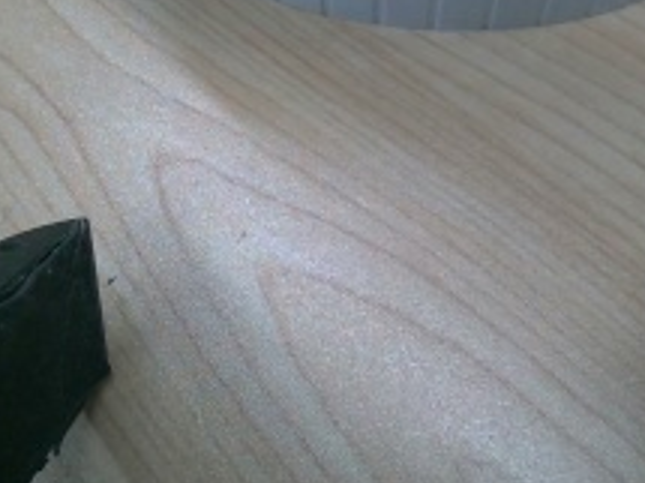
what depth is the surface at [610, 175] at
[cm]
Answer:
The depth is 10.5 cm.
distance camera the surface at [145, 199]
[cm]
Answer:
Depth: 10.8 cm.
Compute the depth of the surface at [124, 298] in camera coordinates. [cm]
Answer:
Approximately 10.2 cm.
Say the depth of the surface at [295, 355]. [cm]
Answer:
The surface at [295, 355] sits about 9.7 cm away.
